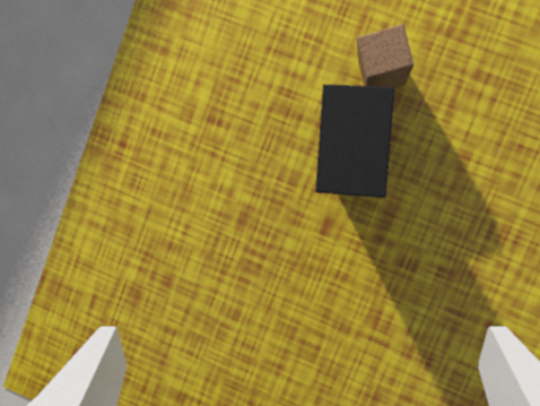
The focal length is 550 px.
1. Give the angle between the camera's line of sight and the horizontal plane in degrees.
79 degrees
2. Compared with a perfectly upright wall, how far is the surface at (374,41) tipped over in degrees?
89 degrees
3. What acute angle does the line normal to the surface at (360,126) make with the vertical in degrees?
0 degrees
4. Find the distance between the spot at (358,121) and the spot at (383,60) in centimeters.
7 centimeters
